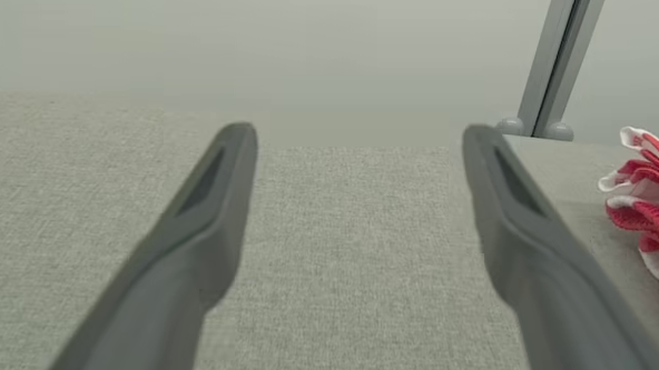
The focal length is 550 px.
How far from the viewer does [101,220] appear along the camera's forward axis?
305 millimetres

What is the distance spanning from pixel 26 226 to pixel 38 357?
0.087 metres

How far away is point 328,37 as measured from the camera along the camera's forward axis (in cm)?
67.6

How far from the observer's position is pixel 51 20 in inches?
27.18

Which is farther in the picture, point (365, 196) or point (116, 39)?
point (116, 39)

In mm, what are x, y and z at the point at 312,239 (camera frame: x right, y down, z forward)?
(-9, 28, 302)

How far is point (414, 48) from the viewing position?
0.677 m

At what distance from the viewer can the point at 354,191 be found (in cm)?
34.4

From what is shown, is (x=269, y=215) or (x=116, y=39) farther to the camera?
(x=116, y=39)

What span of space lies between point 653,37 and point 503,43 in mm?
195

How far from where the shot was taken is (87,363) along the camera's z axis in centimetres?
6.6

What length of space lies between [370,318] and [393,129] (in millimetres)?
201

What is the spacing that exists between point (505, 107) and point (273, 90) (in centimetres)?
31.5

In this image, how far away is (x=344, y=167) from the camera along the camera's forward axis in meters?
0.367

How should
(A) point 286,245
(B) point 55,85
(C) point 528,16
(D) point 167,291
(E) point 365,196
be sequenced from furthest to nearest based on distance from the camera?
(B) point 55,85, (C) point 528,16, (E) point 365,196, (A) point 286,245, (D) point 167,291

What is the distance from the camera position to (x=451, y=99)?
716 mm

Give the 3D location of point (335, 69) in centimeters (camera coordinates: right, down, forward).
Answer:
(0.8, -15.2, 70.2)

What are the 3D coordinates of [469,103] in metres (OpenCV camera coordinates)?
(0.189, -0.110, 0.718)

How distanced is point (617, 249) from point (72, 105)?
0.396m

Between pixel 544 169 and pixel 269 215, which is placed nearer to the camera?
pixel 269 215

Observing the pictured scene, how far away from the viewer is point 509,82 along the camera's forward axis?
0.697 metres

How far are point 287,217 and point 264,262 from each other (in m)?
0.039

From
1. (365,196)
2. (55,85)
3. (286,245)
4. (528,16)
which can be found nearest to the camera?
(286,245)
